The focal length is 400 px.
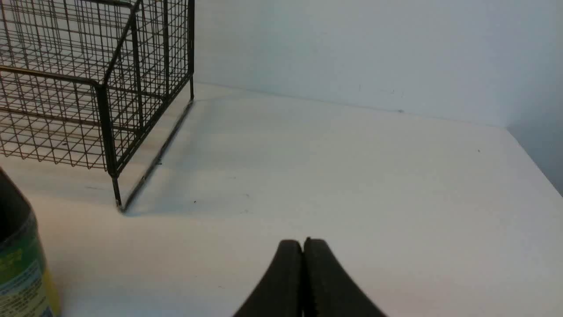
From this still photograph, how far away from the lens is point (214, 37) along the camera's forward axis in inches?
21.44

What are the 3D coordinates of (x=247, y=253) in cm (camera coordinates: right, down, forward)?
(-3.4, 7.2, 32.4)

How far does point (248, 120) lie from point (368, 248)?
9.37 inches

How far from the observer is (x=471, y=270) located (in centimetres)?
34.4

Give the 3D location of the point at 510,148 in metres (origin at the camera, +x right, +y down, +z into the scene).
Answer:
(0.298, -0.023, 0.543)

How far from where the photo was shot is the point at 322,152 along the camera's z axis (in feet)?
1.53

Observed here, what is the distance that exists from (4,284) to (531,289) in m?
0.37

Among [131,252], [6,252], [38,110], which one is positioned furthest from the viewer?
[38,110]

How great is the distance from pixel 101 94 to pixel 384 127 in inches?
14.63

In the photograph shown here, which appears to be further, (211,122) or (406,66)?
(406,66)

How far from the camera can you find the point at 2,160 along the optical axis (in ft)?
1.23

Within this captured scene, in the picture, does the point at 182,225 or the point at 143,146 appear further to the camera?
the point at 143,146

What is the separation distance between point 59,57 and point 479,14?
1.851 ft

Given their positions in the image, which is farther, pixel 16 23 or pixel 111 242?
pixel 16 23

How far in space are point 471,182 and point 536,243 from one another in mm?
97

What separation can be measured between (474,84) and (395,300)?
374mm

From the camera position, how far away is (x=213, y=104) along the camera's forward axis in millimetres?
531

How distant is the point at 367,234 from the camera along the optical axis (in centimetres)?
36.3

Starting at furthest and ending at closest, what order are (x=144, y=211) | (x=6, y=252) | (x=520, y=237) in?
(x=520, y=237) > (x=144, y=211) > (x=6, y=252)

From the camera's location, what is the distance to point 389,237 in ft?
1.19

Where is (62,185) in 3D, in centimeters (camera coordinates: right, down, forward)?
(-20.5, 1.7, 36.0)

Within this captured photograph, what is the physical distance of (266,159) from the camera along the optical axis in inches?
17.31

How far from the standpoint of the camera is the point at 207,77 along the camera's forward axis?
578 mm
